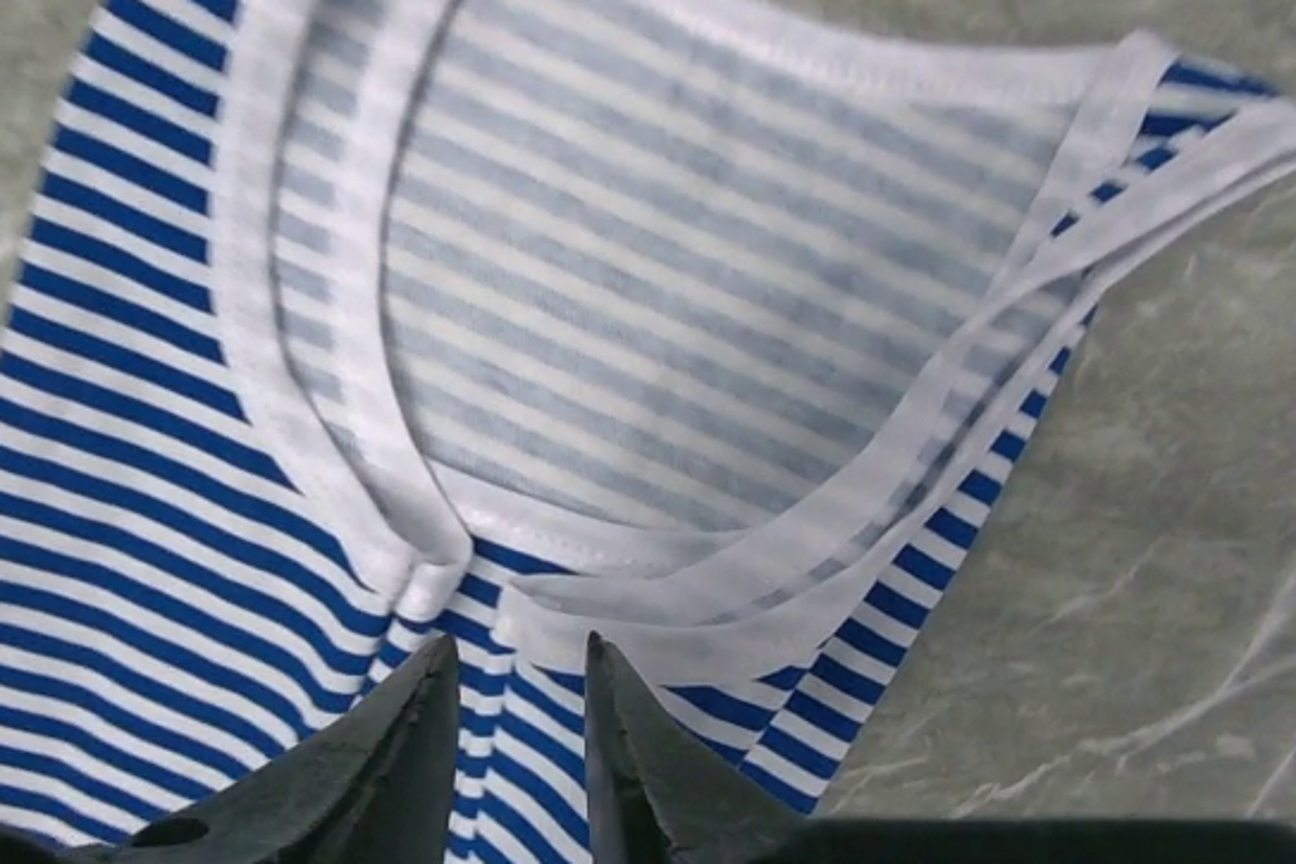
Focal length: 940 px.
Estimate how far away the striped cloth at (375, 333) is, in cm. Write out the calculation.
Actual span ≈ 20.7 cm
Opposite edges: (51, 143), (907, 645)
Span in pixels = sqrt((907 - 51)^2 + (645 - 143)^2) = 992 px
Depth = focal length * actual span / span in pixels = 940 * 20.7 / 992 = 19.6 cm
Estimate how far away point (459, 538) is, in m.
0.207
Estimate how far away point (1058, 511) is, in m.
0.202
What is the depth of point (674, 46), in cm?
18.9
